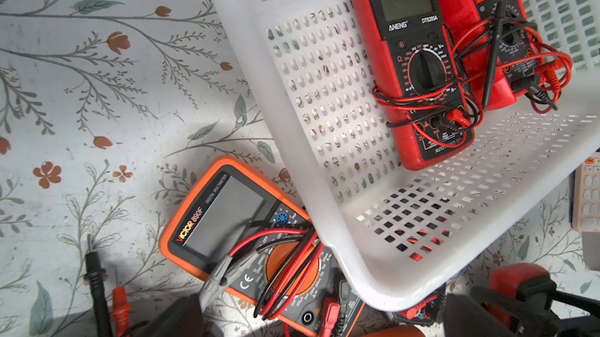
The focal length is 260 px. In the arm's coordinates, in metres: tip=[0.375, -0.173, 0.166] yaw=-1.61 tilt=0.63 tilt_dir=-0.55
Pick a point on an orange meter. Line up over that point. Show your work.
Orange meter: at (242, 232)
Going straight down, the gripper lands at: (272, 247)
Offset right in the picture ≈ -0.020 m
Offset up in the picture ≈ 0.009 m
Picture right, in the arm's axes = (cos(yaw), sin(yaw)) = (cos(-1.61), sin(-1.61)) = (-0.039, -0.999)
Picture up, in the arm's axes = (-sin(yaw), cos(yaw)) = (0.999, -0.039)
Move = offset right * picture right + offset up * picture up = -0.020 * (-0.039, -0.999) + 0.009 * (0.999, -0.039) = (0.010, 0.020) m
Target = tip + move = (0.375, -0.173) + (0.010, 0.020) = (0.385, -0.153) m
Length of the move = sqrt(0.010^2 + 0.020^2) = 0.022 m
Lined up before moving (within 0.02 m)? 0.022 >= 0.02, so no
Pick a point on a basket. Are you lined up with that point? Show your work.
Basket: at (237, 34)
Going straight down, the gripper lands at: (272, 247)
Offset right in the picture ≈ -0.029 m
Offset up in the picture ≈ 0.114 m
Picture right, in the arm's axes = (cos(yaw), sin(yaw)) = (cos(-1.61), sin(-1.61)) = (-0.039, -0.999)
Picture up, in the arm's axes = (-sin(yaw), cos(yaw)) = (0.999, -0.039)
Move = offset right * picture right + offset up * picture up = -0.029 * (-0.039, -0.999) + 0.114 * (0.999, -0.039) = (0.115, 0.025) m
Target = tip + move = (0.375, -0.173) + (0.115, 0.025) = (0.490, -0.148) m
Length of the move = sqrt(0.115^2 + 0.025^2) = 0.118 m
Lined up (within 0.02 m)? 0.118 >= 0.02, so no
